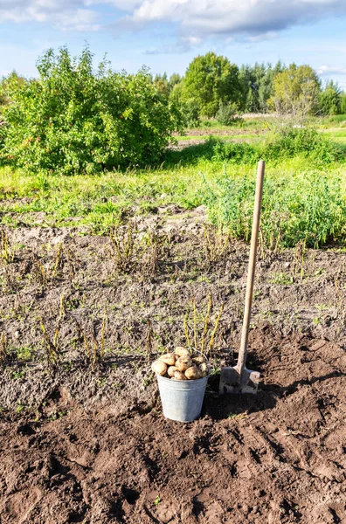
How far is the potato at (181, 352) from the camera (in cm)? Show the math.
Edges: (174, 353), (188, 351)
True size ≈ 10.3 cm
Size in pixels = √((188 − 174)² + (353 − 351)²) = 14 px
Focal length ≈ 480 px
Distance from the camera = focal length × true size ÷ size in pixels = 480 × 10.3 ÷ 14 = 353.1 cm
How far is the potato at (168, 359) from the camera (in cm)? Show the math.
Edges: (159, 359), (176, 359)
True size ≈ 11.4 cm
Size in pixels = 176 − 159 = 17 px
Distance from the camera = focal length × true size ÷ size in pixels = 480 × 11.4 ÷ 17 = 321.9 cm
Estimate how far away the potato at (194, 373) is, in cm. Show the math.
Edges: (184, 373), (201, 373)
True size ≈ 11.1 cm
Size in pixels = 201 − 184 = 17 px
Distance from the camera = focal length × true size ÷ size in pixels = 480 × 11.1 ÷ 17 = 313.4 cm
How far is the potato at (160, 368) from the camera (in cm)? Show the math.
Edges: (159, 359), (159, 375)
True size ≈ 10.6 cm
Size in pixels = 375 − 359 = 16 px
Distance from the camera = focal length × true size ÷ size in pixels = 480 × 10.6 ÷ 16 = 318.0 cm
